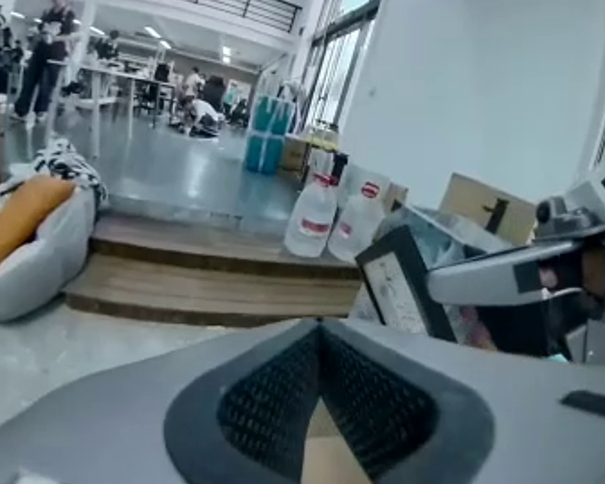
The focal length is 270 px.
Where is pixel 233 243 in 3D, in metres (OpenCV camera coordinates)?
(-0.431, 0.018, 1.694)

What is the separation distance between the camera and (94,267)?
123.6cm

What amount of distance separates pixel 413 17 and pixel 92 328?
3.163 meters

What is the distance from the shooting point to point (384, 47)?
7.231 feet

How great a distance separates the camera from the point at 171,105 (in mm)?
4516

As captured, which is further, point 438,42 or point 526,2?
point 438,42

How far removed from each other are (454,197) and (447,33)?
127.2 cm

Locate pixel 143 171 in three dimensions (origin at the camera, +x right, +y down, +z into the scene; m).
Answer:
(-1.324, -0.533, 2.023)

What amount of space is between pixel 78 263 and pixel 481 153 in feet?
7.253

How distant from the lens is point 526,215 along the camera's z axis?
42.36 inches

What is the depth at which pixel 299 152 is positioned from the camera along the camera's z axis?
3.286 meters

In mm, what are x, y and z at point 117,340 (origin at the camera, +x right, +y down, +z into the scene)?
(-788, 457, 1069)

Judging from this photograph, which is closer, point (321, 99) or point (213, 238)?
point (213, 238)

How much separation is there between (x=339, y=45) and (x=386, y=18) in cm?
199.7

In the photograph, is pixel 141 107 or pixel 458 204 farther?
pixel 141 107

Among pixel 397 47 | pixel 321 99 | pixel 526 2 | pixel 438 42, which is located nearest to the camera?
pixel 526 2

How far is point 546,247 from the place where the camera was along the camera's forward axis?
14.1cm

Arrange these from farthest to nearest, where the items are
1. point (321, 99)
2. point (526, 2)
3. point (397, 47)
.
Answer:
point (321, 99)
point (397, 47)
point (526, 2)

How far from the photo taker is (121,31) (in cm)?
478.2

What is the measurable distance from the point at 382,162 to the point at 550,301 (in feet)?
7.499

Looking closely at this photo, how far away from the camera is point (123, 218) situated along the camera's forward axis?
152.3 centimetres

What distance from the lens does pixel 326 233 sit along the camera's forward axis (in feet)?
5.863

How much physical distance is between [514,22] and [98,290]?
2649 mm
